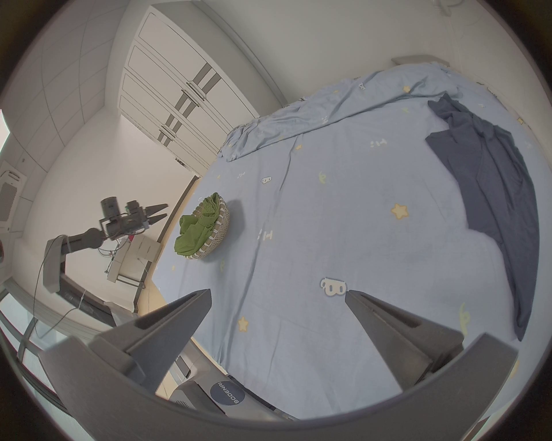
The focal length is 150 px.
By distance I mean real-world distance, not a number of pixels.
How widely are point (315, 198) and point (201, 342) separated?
1.765ft

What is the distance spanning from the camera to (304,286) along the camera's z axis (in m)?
0.29

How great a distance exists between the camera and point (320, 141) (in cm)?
51.0

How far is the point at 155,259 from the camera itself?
241.5 cm

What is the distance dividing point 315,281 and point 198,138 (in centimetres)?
195.7

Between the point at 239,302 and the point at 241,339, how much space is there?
95 mm

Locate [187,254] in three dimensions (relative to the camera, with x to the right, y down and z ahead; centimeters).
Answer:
(-32.1, 12.2, 48.6)

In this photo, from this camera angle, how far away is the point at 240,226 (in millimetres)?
510

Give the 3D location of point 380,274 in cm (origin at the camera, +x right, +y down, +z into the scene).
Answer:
(18.3, 9.4, 22.0)

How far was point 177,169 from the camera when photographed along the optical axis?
9.930 feet

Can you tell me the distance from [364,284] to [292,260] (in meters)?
0.16

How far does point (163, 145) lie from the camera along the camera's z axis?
1738 mm

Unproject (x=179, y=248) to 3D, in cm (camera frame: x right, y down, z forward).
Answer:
(-36.8, 10.4, 50.3)

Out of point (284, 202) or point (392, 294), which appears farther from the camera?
point (284, 202)

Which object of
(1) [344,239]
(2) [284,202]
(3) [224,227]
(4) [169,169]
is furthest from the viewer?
(4) [169,169]

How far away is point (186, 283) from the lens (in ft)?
1.75

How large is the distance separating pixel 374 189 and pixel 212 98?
1495mm

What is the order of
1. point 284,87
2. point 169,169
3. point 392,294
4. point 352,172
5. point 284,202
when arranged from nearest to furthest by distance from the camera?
point 392,294 → point 352,172 → point 284,202 → point 284,87 → point 169,169

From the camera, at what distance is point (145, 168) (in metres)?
2.45

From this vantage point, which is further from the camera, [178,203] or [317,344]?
[178,203]

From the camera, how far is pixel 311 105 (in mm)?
613

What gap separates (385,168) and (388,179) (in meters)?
0.04

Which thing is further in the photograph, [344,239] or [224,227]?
[224,227]
